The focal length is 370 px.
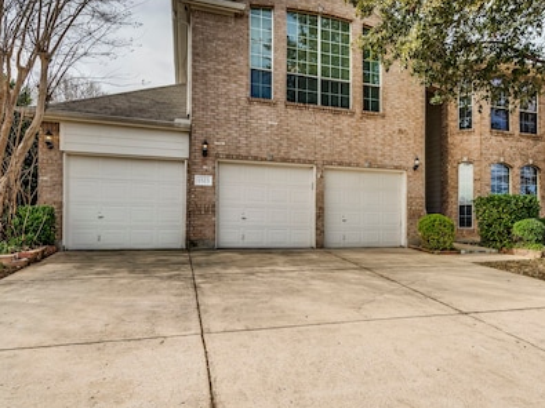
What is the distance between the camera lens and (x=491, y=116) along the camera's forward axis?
41.1 ft

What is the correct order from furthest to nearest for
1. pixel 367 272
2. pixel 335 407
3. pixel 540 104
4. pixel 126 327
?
pixel 540 104, pixel 367 272, pixel 126 327, pixel 335 407

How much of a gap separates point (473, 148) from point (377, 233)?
5.26 m

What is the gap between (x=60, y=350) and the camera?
2908mm

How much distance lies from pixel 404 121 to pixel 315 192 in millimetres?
3638

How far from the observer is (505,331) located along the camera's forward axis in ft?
10.1

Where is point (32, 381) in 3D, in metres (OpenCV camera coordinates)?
(-1.46, 1.11, 2.44)

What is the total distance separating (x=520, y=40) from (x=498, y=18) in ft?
2.80

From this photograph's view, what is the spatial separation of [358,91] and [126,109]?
6341 mm

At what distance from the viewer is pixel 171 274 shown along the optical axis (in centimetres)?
588

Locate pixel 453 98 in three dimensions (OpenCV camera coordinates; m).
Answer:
(4.31, -2.49, 8.28)

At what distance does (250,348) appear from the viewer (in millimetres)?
2838

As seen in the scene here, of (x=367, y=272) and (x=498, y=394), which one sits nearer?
(x=498, y=394)

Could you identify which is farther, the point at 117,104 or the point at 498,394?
the point at 117,104

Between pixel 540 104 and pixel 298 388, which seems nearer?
pixel 298 388

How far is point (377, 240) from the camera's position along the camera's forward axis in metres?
10.6

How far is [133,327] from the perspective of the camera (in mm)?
3396

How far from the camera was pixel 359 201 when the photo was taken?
10591mm

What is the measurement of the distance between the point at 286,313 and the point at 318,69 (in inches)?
335

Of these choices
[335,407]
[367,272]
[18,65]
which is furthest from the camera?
[18,65]

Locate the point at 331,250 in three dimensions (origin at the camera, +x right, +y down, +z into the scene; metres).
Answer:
(1.64, 1.24, 9.58)

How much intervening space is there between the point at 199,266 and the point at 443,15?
6.28 m

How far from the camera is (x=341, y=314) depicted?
3659 mm
